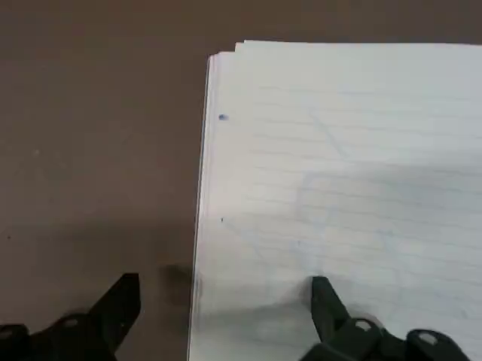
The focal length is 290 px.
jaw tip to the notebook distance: 8.5 centimetres.
